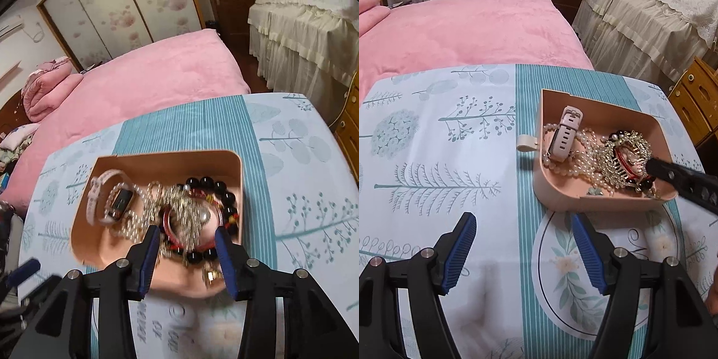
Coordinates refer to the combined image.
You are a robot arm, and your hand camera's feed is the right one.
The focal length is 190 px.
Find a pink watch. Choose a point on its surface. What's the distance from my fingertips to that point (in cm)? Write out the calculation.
Where the fingertips would meet: at (525, 213), depth ≈ 13.1 cm
Pink watch: at (565, 138), depth ≈ 18.0 cm
Forward = object depth - fingertip depth = 18.0 - 13.1 = 4.9 cm
Right of the fingertips ≈ 3.9 cm
Down from the fingertips ≈ -6.0 cm
Distance = √(forward² + right² + down²) = √(4.9² + 3.9² + (-6.0)²) = 8.7 cm
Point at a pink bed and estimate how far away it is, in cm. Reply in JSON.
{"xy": [438, 41], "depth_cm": 59.4}
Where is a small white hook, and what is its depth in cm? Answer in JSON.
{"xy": [527, 144], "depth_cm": 19.4}
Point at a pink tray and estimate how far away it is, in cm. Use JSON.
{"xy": [604, 199], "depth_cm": 15.6}
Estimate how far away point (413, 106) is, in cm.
24.7
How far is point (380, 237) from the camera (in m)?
0.154
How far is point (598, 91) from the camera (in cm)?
30.2
